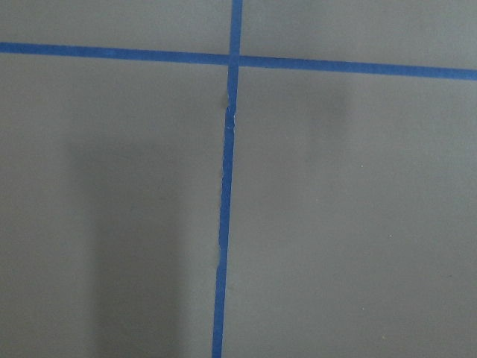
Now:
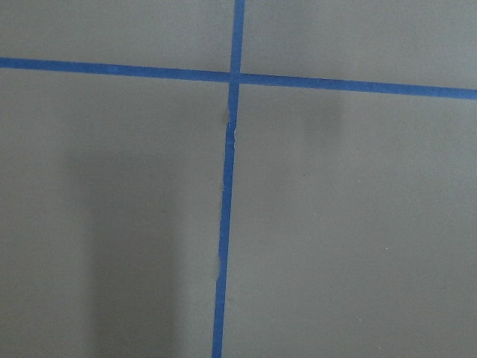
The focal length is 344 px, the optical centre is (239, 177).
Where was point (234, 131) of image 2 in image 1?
[234, 116]
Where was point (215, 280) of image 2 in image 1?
[215, 268]
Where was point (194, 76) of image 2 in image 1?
[192, 59]
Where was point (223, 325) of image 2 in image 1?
[223, 314]
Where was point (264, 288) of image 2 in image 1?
[266, 276]
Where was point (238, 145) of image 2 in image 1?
[237, 129]
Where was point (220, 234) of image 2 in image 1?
[220, 221]
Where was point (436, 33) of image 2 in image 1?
[443, 12]
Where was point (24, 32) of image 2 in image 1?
[19, 15]
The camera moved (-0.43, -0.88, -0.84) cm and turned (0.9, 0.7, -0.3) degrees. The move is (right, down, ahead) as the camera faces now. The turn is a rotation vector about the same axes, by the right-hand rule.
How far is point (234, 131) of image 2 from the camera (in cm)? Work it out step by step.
Match in image 1: (234, 116)
Lens distortion: small
With the camera's turn undone = (234, 116) rotated by (-0.9, -0.7, 0.3) degrees = (230, 122)
Disparity in y = 122 - 131 = -9 px, too small to triangulate
Estimated depth ≈ 34.8 cm
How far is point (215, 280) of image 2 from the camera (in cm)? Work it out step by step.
Match in image 1: (215, 268)
Lens distortion: small
With the camera's turn undone = (215, 268) rotated by (-0.9, -0.7, 0.3) degrees = (210, 274)
Disparity in y = 274 - 280 = -6 px, too small to triangulate
Estimated depth ≈ 35.6 cm
